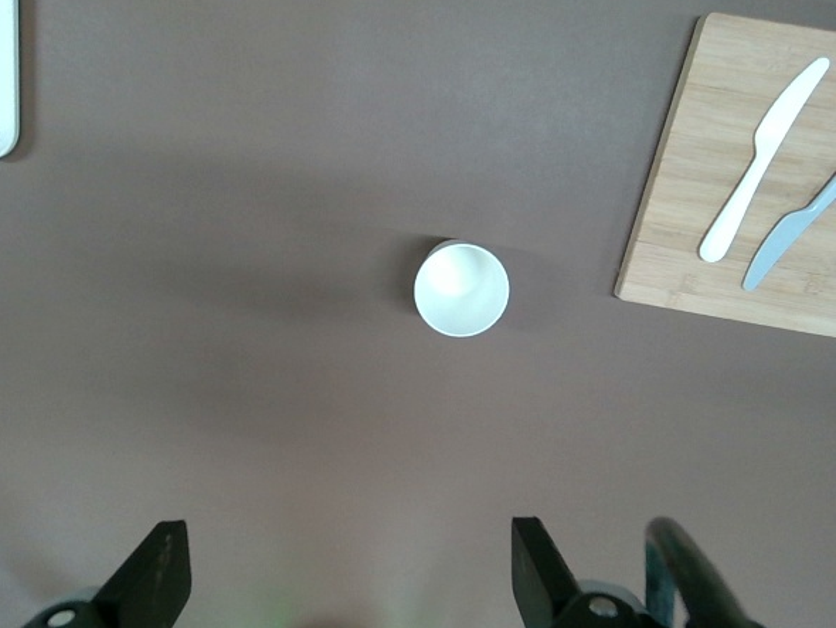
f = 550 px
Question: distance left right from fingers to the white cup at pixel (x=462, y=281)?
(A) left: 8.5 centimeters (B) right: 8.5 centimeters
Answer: B

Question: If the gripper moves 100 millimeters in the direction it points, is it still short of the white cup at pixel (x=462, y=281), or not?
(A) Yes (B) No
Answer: A

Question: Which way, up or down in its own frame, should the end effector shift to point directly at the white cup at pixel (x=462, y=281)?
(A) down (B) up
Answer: B

